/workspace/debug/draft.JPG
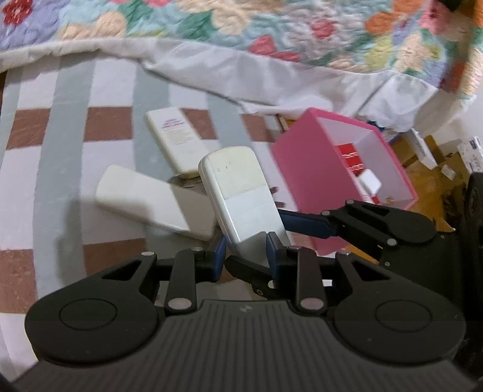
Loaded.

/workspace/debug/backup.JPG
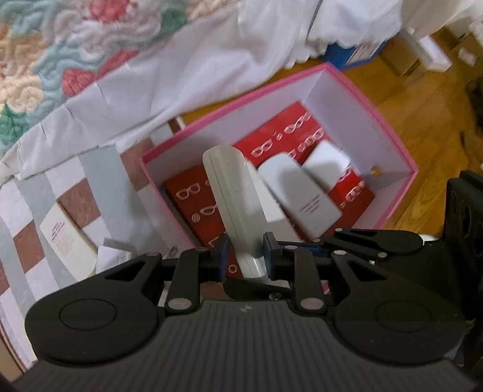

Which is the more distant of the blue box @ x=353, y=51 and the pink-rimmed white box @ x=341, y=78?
It would be the blue box.
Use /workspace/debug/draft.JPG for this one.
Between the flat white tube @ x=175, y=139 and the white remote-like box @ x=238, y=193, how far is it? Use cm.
Best guess: 17.0 centimetres.
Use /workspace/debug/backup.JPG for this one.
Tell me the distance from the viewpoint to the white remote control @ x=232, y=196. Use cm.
Roughly 14.7 centimetres from the viewpoint.
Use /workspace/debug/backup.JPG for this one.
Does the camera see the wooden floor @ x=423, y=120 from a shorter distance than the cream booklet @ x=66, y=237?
no
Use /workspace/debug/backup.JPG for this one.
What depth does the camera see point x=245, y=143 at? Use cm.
Looks like 31.8 centimetres.
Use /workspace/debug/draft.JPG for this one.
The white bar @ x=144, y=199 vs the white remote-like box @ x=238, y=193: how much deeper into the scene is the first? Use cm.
7.1 centimetres, approximately.
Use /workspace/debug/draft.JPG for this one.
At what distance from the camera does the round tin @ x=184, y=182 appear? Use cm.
The round tin @ x=184, y=182 sits about 28.0 centimetres away.
